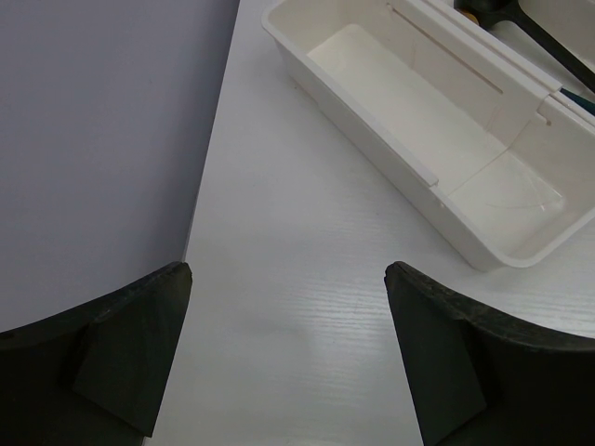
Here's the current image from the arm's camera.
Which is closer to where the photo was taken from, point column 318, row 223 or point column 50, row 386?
point column 50, row 386
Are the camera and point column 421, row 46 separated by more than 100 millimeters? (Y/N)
Y.
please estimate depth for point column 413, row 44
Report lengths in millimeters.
291
